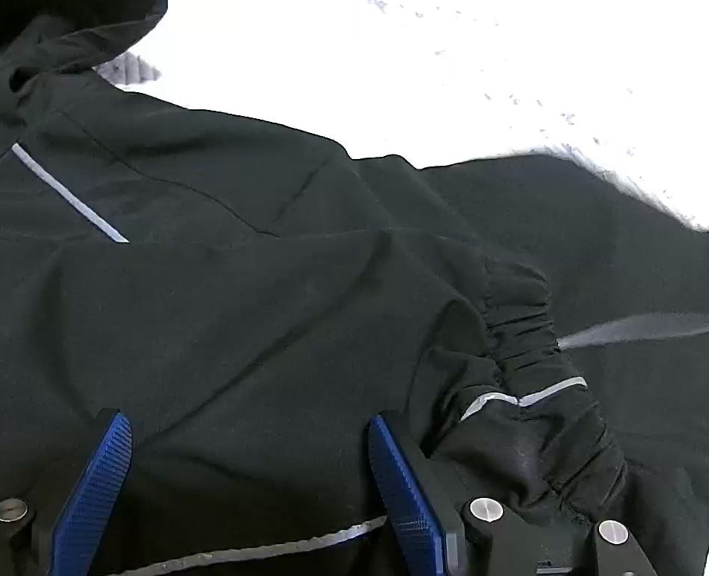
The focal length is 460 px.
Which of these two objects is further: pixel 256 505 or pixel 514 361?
pixel 514 361

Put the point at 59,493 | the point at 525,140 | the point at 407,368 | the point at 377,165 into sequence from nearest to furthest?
the point at 59,493 → the point at 407,368 → the point at 377,165 → the point at 525,140

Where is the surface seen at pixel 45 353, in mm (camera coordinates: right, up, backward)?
(-86, -19, -108)

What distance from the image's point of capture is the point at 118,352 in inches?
4.63

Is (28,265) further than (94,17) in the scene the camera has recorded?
No

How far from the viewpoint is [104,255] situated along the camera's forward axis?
13.1 centimetres

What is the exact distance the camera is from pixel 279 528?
104mm

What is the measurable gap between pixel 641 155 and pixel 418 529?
47.4 cm

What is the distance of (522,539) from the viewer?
0.233 feet

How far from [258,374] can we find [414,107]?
1.118 ft

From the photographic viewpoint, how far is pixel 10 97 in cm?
16.1

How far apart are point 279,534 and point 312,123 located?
288mm

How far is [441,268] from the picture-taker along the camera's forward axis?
16.6 cm

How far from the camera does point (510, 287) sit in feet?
0.557

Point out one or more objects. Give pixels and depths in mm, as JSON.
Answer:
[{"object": "black hooded jacket", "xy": [56, 205], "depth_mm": 143}]

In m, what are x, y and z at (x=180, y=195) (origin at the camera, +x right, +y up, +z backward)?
(-0.066, 0.036, -0.165)

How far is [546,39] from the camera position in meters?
0.528

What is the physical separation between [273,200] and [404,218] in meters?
0.054
